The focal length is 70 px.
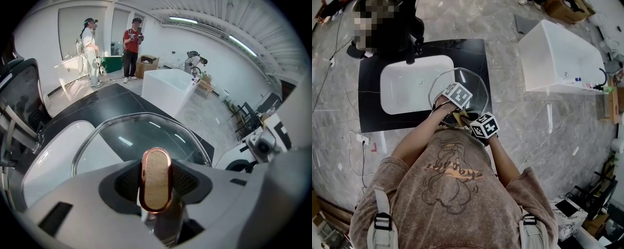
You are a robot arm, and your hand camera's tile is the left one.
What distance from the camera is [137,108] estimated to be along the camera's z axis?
0.724 ft

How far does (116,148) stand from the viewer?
0.140 m

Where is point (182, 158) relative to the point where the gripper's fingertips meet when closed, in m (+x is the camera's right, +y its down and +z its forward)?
(0.056, 0.028, 0.046)

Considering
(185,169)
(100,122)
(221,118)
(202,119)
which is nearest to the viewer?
(185,169)

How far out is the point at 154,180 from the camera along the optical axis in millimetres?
69

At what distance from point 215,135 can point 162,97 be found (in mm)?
1399

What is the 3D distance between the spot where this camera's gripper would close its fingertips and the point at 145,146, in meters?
0.057

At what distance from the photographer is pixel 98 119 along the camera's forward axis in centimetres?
17.0

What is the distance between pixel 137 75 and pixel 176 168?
8.743ft

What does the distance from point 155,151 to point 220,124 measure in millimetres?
2351

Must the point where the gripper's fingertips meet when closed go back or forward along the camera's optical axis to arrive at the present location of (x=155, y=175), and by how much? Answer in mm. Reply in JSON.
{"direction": "back", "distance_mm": 38}

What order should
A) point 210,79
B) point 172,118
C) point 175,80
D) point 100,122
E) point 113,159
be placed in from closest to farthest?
1. point 113,159
2. point 100,122
3. point 172,118
4. point 175,80
5. point 210,79

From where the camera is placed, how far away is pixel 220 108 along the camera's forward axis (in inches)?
85.55

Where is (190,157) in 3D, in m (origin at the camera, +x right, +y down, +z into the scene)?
(0.087, 0.083, 0.161)

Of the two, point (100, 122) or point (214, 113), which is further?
point (214, 113)

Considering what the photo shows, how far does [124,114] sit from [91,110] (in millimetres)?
109

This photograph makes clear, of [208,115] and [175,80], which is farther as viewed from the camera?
[208,115]

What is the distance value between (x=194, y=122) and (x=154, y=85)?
1.050 m

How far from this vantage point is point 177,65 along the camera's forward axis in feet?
10.935

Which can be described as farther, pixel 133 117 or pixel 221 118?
pixel 221 118

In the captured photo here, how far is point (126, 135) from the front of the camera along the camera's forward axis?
0.535 feet

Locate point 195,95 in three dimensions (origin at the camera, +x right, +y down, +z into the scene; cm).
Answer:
(132.3, -95.0, 217.8)

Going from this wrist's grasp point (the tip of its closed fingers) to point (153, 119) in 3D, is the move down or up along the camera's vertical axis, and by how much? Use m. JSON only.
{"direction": "up", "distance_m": 0.067}

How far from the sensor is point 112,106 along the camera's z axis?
0.678ft

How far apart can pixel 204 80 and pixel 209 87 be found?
45.7 cm

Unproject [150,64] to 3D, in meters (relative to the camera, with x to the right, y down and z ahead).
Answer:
(-0.140, -1.854, 1.929)

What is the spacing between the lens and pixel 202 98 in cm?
218.1
